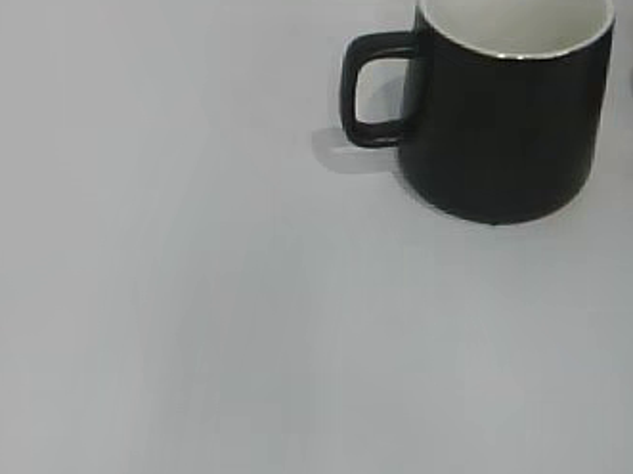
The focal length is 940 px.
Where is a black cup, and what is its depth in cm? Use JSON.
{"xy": [502, 146], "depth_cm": 38.1}
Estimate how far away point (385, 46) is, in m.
0.395
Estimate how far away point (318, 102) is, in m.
0.480
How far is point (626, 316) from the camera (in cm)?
37.9
